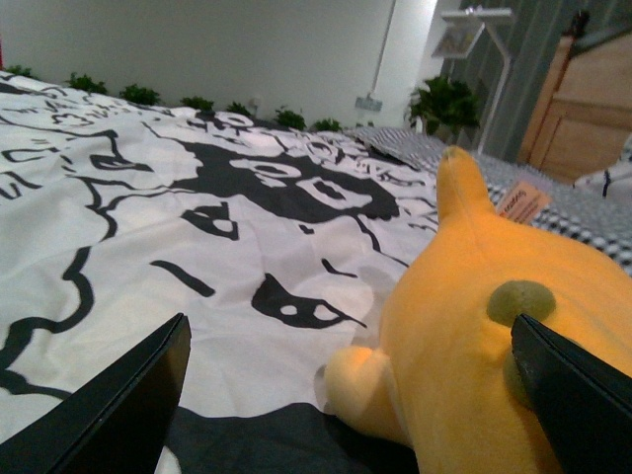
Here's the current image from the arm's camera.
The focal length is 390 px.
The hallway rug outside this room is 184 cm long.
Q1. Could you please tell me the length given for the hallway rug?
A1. It is 184 cm.

Q2. Let me know whether the wooden headboard near (584,109) is farther from the camera than 29 inches.
A2. Yes.

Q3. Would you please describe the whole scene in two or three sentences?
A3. A bed is spread with a white cover printed with bold black drawings, and a soft yellow-orange toy with greenish spots sits on it at the right. Dark gripper fingers reach in from the lower corners. Behind the bed are green plants, a pale wall and a piece of wooden furniture.

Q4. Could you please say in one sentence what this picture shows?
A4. A yellow-orange plush toy rests on a bed with a black-and-white cartoon-style cover, seen between two dark gripper fingers.

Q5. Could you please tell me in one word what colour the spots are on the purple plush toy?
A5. Yellow-orange

